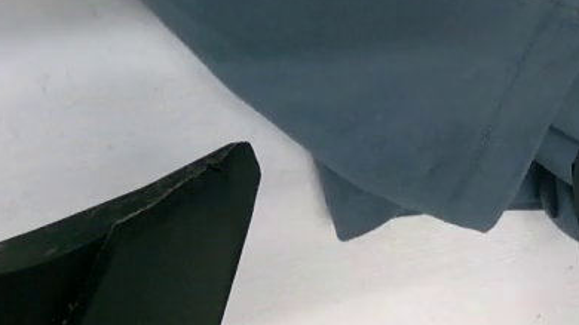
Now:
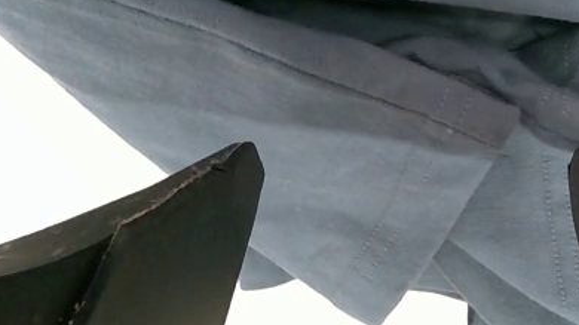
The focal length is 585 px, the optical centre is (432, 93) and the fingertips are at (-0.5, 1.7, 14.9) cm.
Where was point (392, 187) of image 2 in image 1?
[511, 79]
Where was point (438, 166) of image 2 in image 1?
[552, 52]
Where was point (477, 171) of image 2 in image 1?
out of view
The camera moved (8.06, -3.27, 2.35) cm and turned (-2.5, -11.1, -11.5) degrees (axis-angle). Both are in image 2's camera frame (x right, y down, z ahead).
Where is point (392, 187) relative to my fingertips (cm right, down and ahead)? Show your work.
Match in image 1: (511, 79)
Lens distortion: small
Corrected for the turn = (511, 79) rotated by (2.5, 11.1, 11.5) degrees = (634, 81)
Shift in x = 634 − 392 = 242 px
Pixels from centre = 634 − 432 = 202 px
Depth = (focal length × move right − pixels from centre × move ahead) ÷ shift = (585 × 8.06 − 202 × 2.35) ÷ 242 = (4715.1 − 474.7) ÷ 242 = 4240.4 ÷ 242 = 17.5 cm
Right of the camera = (x − centre x) × depth ÷ focal length = (392 − 432) × 17.5 ÷ 585 = -1.2 cm
Down from the camera = (y − centre y) × depth ÷ focal length = (187 − 93) × 17.5 ÷ 585 = 2.8 cm
From the fingertips = (right, down, depth) − fingertips = (-1.2, 2.8, 17.5) − (-0.5, 1.7, 14.9) = (-0.7, 1.1, 2.6) cm
Would the fingertips close on that exact spot? no
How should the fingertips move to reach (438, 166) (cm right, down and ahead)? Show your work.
Match in image 1: (552, 52)
Lens distortion: small
Corrected for the turn = (552, 52) rotated by (2.5, 11.1, 11.5) degrees = (685, 61)
Shift in x = 685 − 438 = 247 px
Pixels from centre = 685 − 432 = 253 px
Depth = (focal length × move right − pixels from centre × move ahead) ÷ shift = (585 × 8.06 − 253 × 2.35) ÷ 247 = (4715.1 − 594.55) ÷ 247 = 4120.55 ÷ 247 = 16.7 cm
Right of the camera = (x − centre x) × depth ÷ focal length = (438 − 432) × 16.7 ÷ 585 = 0.2 cm
Down from the camera = (y − centre y) × depth ÷ focal length = (166 − 93) × 16.7 ÷ 585 = 2.1 cm
From the fingertips = (right, down, depth) − fingertips = (0.2, 2.1, 16.7) − (-0.5, 1.7, 14.9) = (0.7, 0.4, 1.8) cm
Would the fingertips close on that exact spot? maybe
